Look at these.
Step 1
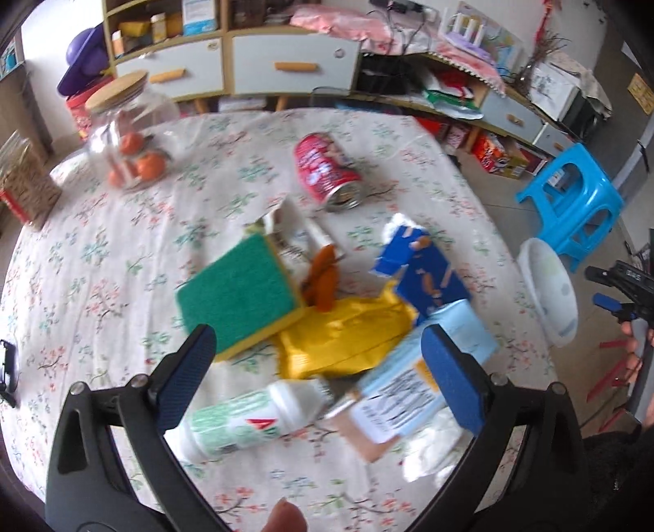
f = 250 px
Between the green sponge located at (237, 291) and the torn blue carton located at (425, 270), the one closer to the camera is the green sponge.
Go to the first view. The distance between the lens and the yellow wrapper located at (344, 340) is 17.2 cm.
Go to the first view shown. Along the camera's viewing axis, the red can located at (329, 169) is 22.8 cm out.
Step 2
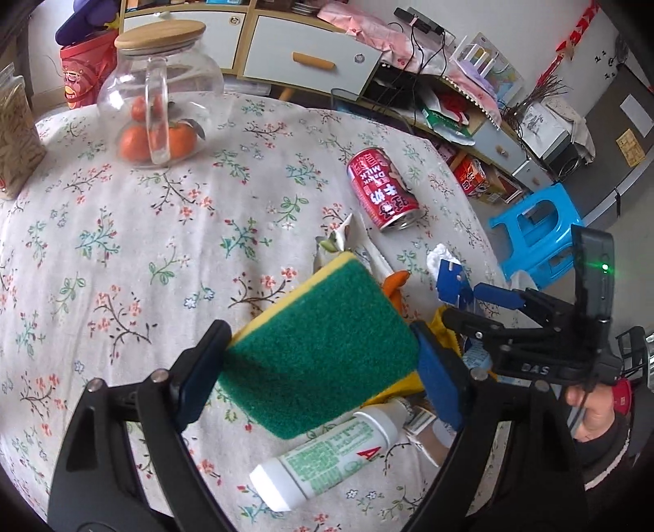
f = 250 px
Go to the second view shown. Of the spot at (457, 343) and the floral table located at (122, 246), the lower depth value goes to the floral table located at (122, 246).
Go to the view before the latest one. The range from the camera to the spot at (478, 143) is 93.9 cm.
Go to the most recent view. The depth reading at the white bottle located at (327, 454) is 11.1 cm.
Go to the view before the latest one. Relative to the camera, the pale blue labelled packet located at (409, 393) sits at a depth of 13.3 cm.
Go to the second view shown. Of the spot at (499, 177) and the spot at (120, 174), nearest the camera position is the spot at (120, 174).
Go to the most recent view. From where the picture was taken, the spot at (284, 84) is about 61.5 cm away.
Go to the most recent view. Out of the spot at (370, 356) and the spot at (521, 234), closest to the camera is the spot at (370, 356).
